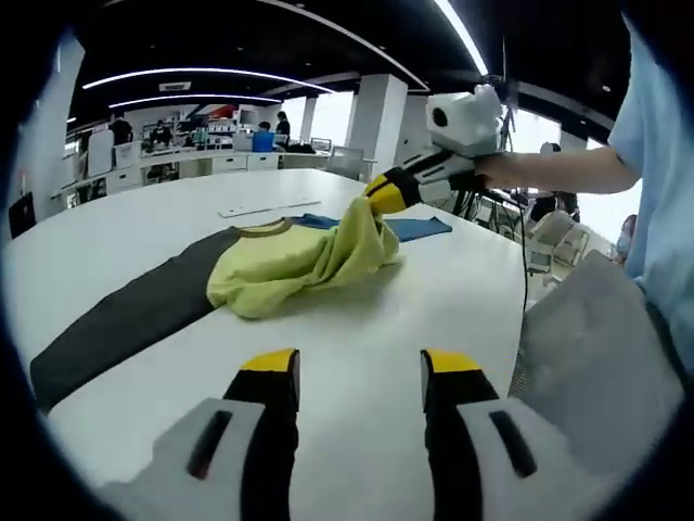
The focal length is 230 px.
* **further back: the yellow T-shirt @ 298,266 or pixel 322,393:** The yellow T-shirt @ 298,266.
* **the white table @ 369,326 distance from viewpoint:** 0.243 meters.
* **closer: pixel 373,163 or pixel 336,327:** Pixel 336,327.
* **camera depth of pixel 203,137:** 3.902 meters.
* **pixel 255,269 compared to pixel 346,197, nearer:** Pixel 255,269.
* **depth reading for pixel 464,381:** 0.078 meters.
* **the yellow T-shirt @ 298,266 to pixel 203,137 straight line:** 5.764 meters.
